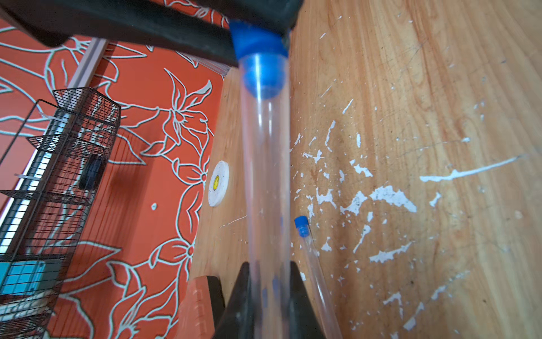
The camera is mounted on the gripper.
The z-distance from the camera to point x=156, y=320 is 53 centimeters.
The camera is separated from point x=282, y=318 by 6 centimeters.
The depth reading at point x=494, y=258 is 11 centimeters.
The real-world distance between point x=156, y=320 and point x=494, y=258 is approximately 72 centimeters.
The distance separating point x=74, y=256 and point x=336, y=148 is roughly 66 centimeters.
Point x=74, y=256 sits 47 centimeters from the camera.
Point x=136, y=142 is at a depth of 61 centimeters.
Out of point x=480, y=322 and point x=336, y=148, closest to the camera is point x=480, y=322.
